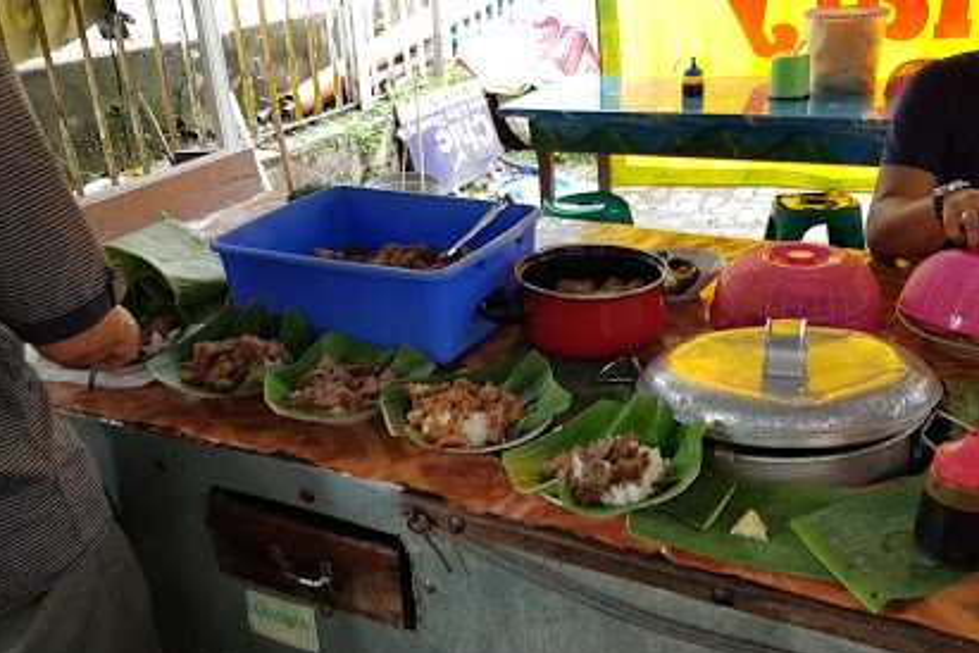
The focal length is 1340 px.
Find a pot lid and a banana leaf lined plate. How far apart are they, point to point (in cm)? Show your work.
Pot lid: at (794, 384), depth ≈ 153.7 cm
Banana leaf lined plate: at (606, 427), depth ≈ 160.7 cm
Difference in the image plane ≈ 21.8 cm
Depth difference = 160.7 − 153.7 = 7.0 cm
Total distance = √(difference in the image plane² + depth difference²) = √(21.8² + 7.0²) = 22.9 cm
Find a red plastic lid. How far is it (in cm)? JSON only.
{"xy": [970, 465], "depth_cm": 133.9}
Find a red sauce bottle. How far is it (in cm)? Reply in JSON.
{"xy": [963, 504], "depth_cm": 135.2}
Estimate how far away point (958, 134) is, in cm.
232.8
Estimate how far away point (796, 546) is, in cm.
143.6
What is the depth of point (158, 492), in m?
1.84
